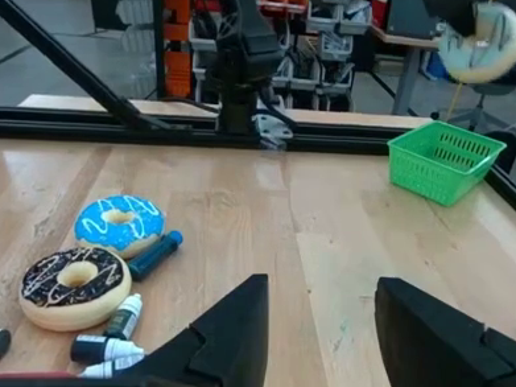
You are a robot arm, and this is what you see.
the doughnut seen at (482, 44) from gripper fingertips: 17.6 inches
